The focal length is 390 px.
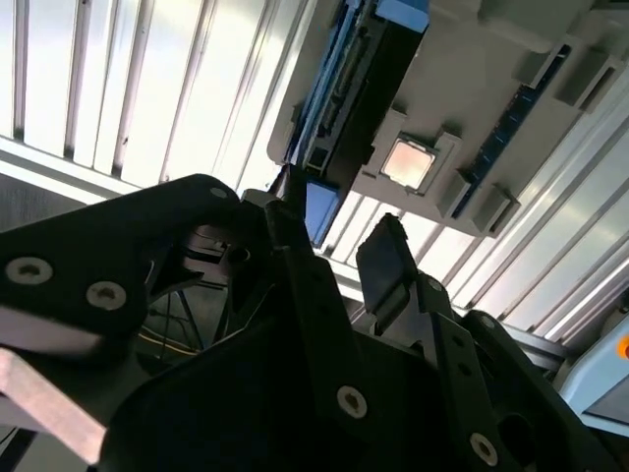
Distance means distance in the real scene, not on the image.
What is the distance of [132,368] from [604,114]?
1.188ft

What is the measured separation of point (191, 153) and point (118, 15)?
0.354ft

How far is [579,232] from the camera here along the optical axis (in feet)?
1.154

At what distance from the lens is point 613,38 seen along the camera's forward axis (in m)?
0.262

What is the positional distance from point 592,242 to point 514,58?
19.6 cm

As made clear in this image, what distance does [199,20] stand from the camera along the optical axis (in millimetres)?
271

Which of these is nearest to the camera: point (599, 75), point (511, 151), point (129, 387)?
point (129, 387)

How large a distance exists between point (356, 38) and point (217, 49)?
0.179 m

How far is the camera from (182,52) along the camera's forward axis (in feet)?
0.926

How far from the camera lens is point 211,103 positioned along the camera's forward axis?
0.301 meters

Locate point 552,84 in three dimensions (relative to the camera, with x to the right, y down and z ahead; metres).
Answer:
(0.171, -0.107, 0.274)

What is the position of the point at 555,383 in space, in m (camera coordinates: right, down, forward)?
(0.269, 0.166, 0.427)

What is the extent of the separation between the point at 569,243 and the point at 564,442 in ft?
1.100

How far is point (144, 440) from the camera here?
5.3 centimetres

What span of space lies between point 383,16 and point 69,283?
0.117 meters

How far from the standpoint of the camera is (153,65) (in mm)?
287

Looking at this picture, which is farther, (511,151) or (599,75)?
(511,151)

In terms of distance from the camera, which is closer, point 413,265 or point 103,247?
point 103,247

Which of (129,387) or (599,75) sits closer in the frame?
(129,387)

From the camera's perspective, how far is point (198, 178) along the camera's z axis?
0.107m

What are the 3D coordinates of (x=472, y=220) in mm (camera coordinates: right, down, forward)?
(137, -12, 335)

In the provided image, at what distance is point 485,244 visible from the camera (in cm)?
36.1

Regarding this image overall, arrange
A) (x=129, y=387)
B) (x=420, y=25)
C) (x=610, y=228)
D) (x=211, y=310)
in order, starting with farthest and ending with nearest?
(x=211, y=310)
(x=610, y=228)
(x=420, y=25)
(x=129, y=387)
